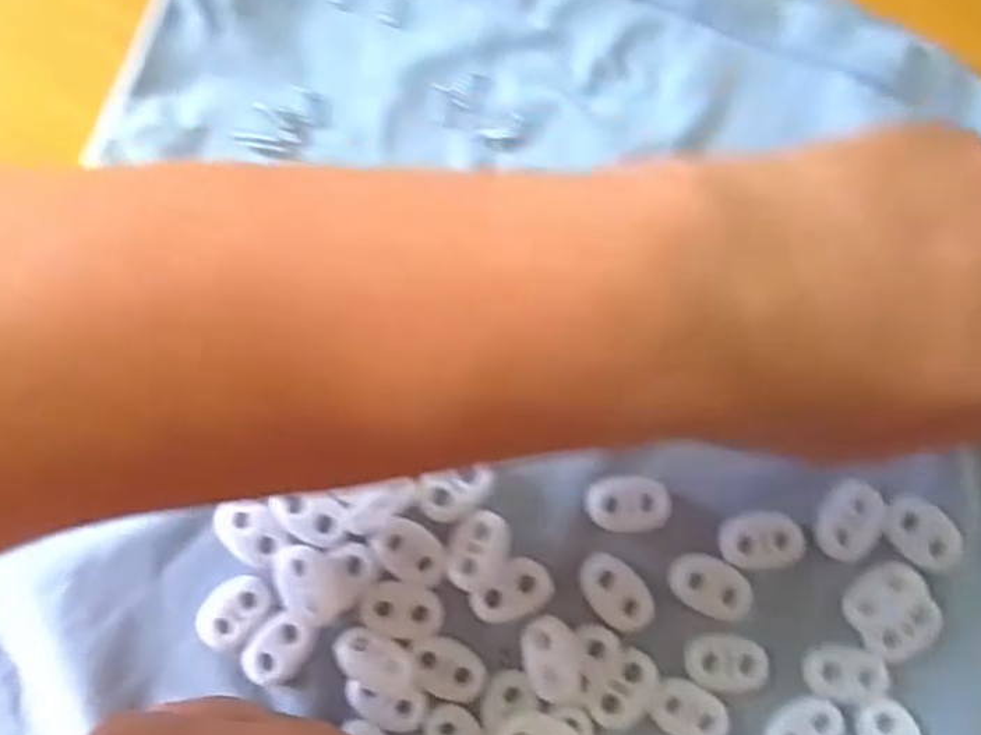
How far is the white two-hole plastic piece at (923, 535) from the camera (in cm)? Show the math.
Edges: (888, 507), (959, 560)
Physical size ≈ 2.5 cm
Size in the image = √((959 − 888)² + (560 − 507)²) = 89 px
Focal length ≈ 860 px
Distance from the camera = focal length × physical size / size in the image = 860 × 2.5 / 89 = 24.2 cm
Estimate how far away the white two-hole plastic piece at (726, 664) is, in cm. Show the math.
Edges: (684, 664), (769, 664)
Physical size ≈ 2.3 cm
Size in the image = 769 − 684 = 85 px
Distance from the camera = focal length × physical size / size in the image = 860 × 2.3 / 85 = 23.3 cm
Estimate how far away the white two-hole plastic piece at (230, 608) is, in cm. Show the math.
Edges: (260, 578), (205, 644)
Physical size ≈ 2.4 cm
Size in the image = √((260 − 205)² + (644 − 578)²) = 86 px
Distance from the camera = focal length × physical size / size in the image = 860 × 2.4 / 86 = 24.0 cm
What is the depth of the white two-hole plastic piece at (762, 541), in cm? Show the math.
Edges: (717, 541), (806, 541)
Physical size ≈ 2.5 cm
Size in the image = 806 − 717 = 89 px
Distance from the camera = focal length × physical size / size in the image = 860 × 2.5 / 89 = 24.2 cm
